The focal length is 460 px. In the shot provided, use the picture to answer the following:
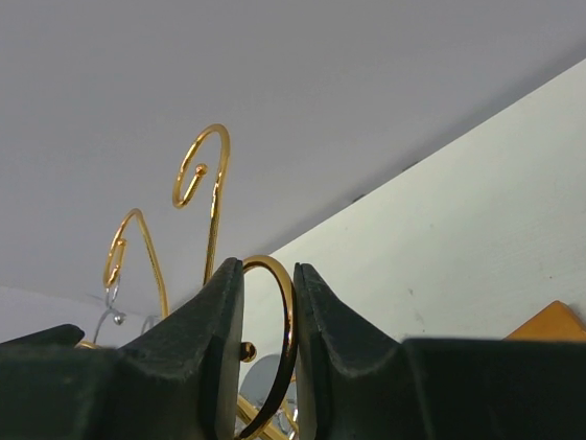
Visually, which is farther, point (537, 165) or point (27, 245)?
point (27, 245)

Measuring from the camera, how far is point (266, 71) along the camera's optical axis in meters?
0.461

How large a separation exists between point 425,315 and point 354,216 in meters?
0.182

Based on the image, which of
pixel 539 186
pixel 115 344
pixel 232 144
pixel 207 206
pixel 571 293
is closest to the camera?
pixel 571 293

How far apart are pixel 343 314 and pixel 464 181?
0.452 metres

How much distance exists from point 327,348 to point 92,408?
0.170 ft

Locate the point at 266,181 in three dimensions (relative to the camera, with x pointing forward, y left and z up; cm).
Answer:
(61.5, 3.6, 5.2)

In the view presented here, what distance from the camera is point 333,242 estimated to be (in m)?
0.644

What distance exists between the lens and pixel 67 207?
24.94 inches

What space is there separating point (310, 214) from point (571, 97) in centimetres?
36.2

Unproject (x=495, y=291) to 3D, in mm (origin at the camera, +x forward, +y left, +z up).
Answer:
(441, -194, -68)

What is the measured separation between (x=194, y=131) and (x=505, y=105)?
353mm

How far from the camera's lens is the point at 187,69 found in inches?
17.75

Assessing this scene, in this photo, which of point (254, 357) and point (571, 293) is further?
point (254, 357)

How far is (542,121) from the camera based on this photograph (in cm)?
46.0

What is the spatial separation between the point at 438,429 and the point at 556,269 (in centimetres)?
43.5

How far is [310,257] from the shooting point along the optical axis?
67.2cm

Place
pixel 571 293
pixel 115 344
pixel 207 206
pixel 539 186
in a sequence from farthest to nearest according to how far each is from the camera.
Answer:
pixel 115 344 → pixel 207 206 → pixel 539 186 → pixel 571 293

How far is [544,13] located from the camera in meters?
0.422

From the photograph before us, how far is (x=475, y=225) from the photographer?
0.480 meters

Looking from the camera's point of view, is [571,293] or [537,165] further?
[537,165]

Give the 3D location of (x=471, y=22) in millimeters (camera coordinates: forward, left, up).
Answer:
(426, -167, 185)

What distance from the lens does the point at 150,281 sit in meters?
0.848
